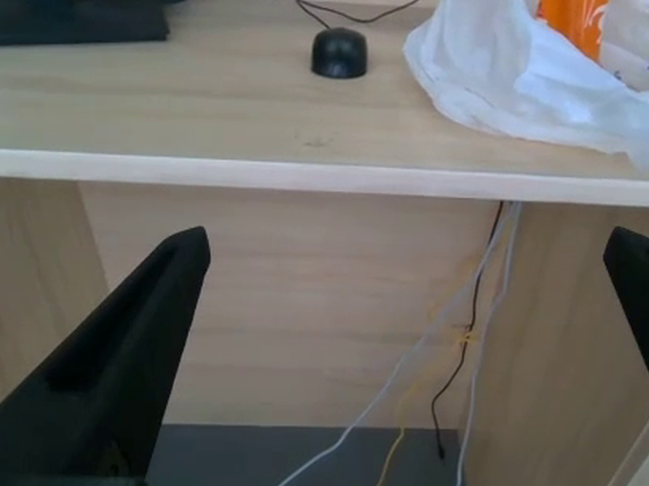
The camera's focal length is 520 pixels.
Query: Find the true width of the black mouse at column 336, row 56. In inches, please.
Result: About 1.9 in across.
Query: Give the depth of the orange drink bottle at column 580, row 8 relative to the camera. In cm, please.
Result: 42.3 cm from the camera.
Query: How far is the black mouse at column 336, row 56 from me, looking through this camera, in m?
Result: Somewhere near 0.456 m.
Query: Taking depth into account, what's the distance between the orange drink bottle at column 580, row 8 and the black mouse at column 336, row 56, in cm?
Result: I get 20.8 cm.
